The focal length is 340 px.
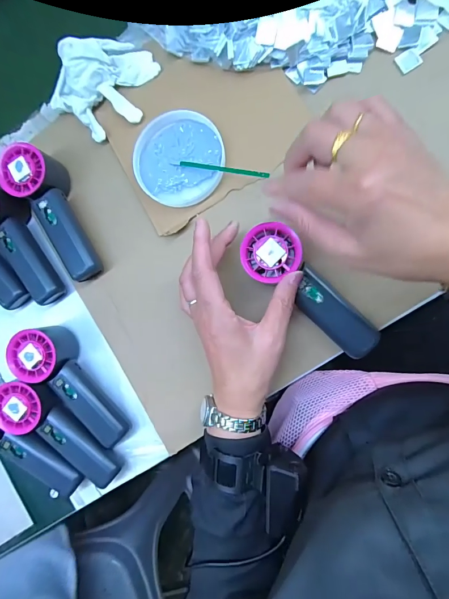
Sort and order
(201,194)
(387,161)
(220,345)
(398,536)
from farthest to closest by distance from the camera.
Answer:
(201,194) > (220,345) > (387,161) > (398,536)

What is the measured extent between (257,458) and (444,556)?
16.3 cm

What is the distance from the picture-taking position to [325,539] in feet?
0.64

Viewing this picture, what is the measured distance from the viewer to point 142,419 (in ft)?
1.29

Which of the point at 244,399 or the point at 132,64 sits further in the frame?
the point at 132,64

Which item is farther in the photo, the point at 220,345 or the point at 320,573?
the point at 220,345

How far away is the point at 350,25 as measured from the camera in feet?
1.12

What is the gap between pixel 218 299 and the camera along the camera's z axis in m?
0.29

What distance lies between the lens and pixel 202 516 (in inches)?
12.40

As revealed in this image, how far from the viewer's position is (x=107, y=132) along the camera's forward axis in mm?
400

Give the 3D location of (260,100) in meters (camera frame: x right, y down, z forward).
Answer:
(0.041, -0.224, 0.382)

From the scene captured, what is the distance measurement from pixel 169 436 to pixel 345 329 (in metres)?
0.22

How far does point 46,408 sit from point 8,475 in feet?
0.42

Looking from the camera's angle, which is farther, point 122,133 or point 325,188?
point 122,133

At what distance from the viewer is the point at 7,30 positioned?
0.49 meters

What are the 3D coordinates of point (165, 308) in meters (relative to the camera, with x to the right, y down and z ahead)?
(-0.070, 0.011, 0.406)

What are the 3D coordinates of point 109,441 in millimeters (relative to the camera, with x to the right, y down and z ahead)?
(-126, 155, 369)

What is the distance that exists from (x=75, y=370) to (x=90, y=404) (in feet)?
0.13

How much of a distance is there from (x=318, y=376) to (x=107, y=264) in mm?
282

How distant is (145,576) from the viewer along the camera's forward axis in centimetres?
71.0

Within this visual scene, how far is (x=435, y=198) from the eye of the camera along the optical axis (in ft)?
0.68

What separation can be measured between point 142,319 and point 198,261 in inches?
5.70

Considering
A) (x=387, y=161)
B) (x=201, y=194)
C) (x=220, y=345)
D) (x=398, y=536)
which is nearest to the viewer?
(x=398, y=536)
